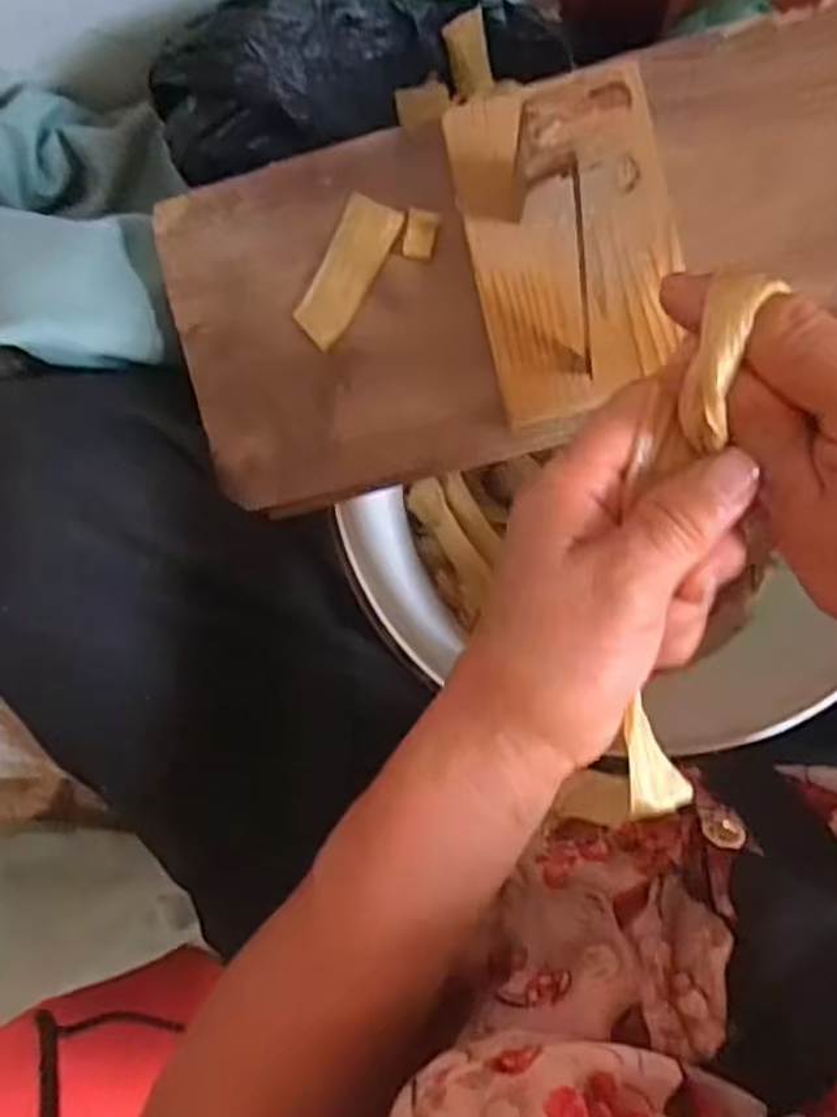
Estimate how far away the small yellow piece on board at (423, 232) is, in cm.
39.9
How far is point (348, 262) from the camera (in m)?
0.400
